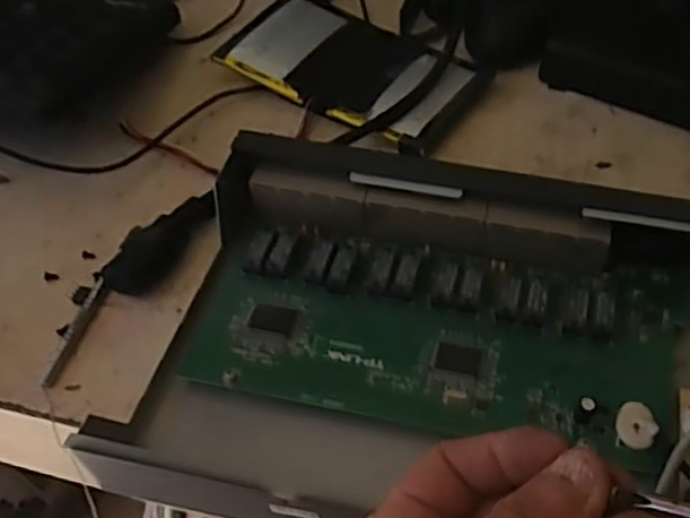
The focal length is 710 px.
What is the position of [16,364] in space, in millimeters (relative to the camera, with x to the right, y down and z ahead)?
(-149, 49, 346)

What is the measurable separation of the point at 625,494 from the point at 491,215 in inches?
6.88

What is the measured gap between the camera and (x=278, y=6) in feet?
1.588

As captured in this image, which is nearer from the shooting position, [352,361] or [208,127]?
[352,361]

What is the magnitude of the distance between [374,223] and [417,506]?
0.176 m

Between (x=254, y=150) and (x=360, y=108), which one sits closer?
(x=254, y=150)

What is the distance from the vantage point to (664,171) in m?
0.386

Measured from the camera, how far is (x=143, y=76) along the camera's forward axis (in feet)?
1.501

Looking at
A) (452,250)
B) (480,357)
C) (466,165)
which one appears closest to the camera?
(480,357)

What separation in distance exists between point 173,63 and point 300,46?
0.266 feet

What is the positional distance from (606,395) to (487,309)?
66 millimetres

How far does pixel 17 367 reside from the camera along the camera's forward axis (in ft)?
1.131

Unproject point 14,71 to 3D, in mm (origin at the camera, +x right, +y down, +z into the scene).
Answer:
(-170, -96, 406)

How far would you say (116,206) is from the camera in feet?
1.325

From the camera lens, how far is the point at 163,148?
425 mm

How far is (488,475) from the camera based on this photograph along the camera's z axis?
0.655ft

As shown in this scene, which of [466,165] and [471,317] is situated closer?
[471,317]

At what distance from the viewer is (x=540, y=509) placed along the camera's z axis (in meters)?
0.174

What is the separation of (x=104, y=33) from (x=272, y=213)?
17.4cm

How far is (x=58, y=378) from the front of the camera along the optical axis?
13.30 inches

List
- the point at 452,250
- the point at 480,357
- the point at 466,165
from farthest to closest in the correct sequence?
the point at 466,165 → the point at 452,250 → the point at 480,357

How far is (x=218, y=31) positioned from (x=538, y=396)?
0.322 metres

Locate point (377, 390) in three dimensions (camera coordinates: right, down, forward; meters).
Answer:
(0.015, 0.058, 0.308)
